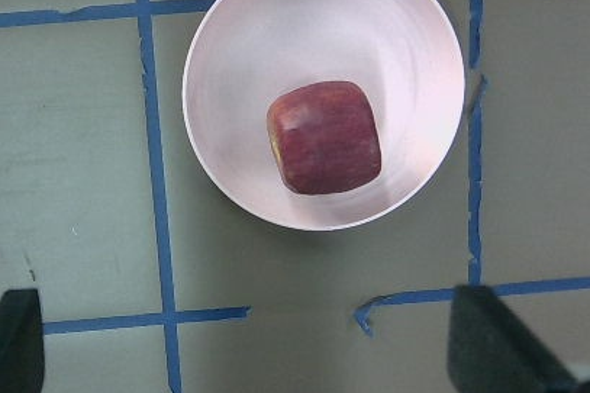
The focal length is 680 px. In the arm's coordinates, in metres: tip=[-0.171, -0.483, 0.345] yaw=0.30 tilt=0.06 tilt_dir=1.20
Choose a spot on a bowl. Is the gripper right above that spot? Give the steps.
Bowl: at (318, 15)
Spot straight below the gripper: (204, 122)
Offset right in the picture: about 0.082 m
Offset up in the picture: about 0.074 m
Picture right, in the arm's axes = (cos(yaw), sin(yaw)) = (cos(0.30), sin(0.30)) = (0.955, 0.296)
Picture up, in the arm's axes = (-sin(yaw), cos(yaw)) = (-0.296, 0.955)
Move = offset right * picture right + offset up * picture up = 0.082 * (0.955, 0.296) + 0.074 * (-0.296, 0.955) = (0.056, 0.095) m
Goal = tip + move = (-0.171, -0.483) + (0.056, 0.095) = (-0.115, -0.388) m
Length of the move = sqrt(0.056^2 + 0.095^2) = 0.110 m
Lined up (within 0.02 m)? 0.110 >= 0.02, so no
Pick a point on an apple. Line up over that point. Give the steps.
Apple: at (321, 123)
Spot straight below the gripper: (204, 122)
Offset right in the picture: about 0.071 m
Offset up in the picture: about 0.005 m
Picture right, in the arm's axes = (cos(yaw), sin(yaw)) = (cos(0.30), sin(0.30)) = (0.955, 0.296)
Picture up, in the arm's axes = (-sin(yaw), cos(yaw)) = (-0.296, 0.955)
Move = offset right * picture right + offset up * picture up = 0.071 * (0.955, 0.296) + 0.005 * (-0.296, 0.955) = (0.066, 0.026) m
Goal = tip + move = (-0.171, -0.483) + (0.066, 0.026) = (-0.105, -0.457) m
Length of the move = sqrt(0.066^2 + 0.026^2) = 0.071 m
Lined up to begin with (within 0.02 m)? 0.071 >= 0.02, so no
